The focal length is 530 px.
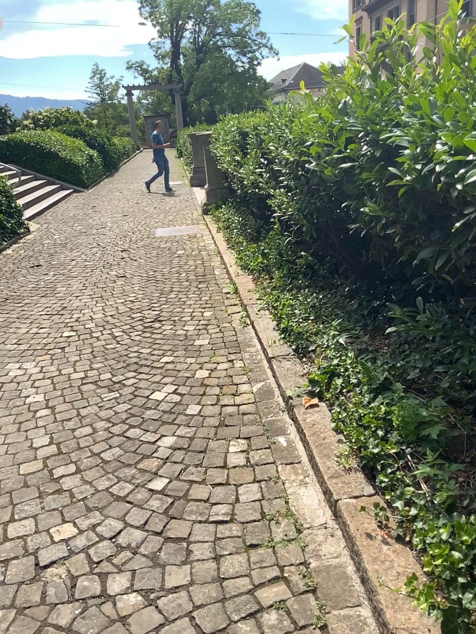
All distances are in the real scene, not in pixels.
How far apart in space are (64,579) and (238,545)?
59 centimetres

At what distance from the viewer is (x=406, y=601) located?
1.50 meters

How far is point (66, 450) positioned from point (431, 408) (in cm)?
165

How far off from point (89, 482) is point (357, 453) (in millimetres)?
1134

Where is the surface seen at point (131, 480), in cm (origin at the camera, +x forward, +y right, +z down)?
(225, -45, 73)

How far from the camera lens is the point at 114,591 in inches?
66.8

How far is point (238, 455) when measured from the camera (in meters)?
2.36

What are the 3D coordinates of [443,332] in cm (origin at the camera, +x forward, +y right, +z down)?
(205, 81, 9)

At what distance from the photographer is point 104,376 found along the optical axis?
322cm

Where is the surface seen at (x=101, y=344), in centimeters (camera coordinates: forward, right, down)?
(372, -96, 24)

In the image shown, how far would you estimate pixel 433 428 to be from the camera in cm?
202

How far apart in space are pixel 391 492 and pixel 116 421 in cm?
147

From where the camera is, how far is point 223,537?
190cm

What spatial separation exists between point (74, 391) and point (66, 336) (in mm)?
930

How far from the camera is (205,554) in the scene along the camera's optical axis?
5.99 feet

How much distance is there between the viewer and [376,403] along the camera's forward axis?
225cm

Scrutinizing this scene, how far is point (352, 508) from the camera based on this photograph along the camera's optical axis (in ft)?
6.11

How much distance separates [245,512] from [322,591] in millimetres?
457
